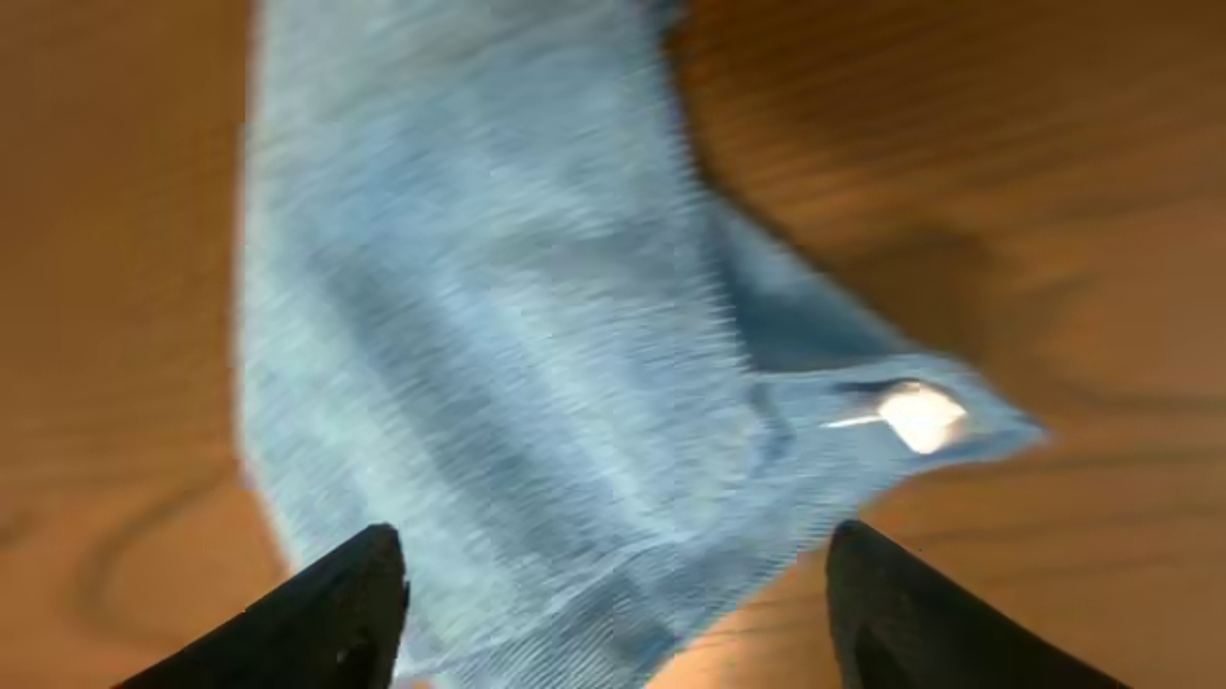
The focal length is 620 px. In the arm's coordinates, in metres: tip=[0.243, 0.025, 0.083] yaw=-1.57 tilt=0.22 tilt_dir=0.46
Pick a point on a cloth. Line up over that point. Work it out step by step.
Cloth: at (560, 366)
Where the gripper would land: (640, 383)
Offset right in the image ≈ -0.025 m
Offset up in the image ≈ 0.005 m
Image right, in the arm's axes = (cos(yaw), sin(yaw)) = (cos(-1.57), sin(-1.57)) = (0.001, -1.000)
Image up, in the arm's axes = (-sin(yaw), cos(yaw)) = (1.000, 0.001)
Move = offset right × image right + offset up × image up = -0.025 × (0.001, -1.000) + 0.005 × (1.000, 0.001) = (0.005, 0.025) m
Goal = tip + move = (0.243, 0.025) + (0.005, 0.025) = (0.248, 0.050) m
Length of the move = √(0.005² + 0.025²) = 0.025 m
Lined up before moving (within 0.02 m)? 0.025 ≥ 0.02, so no
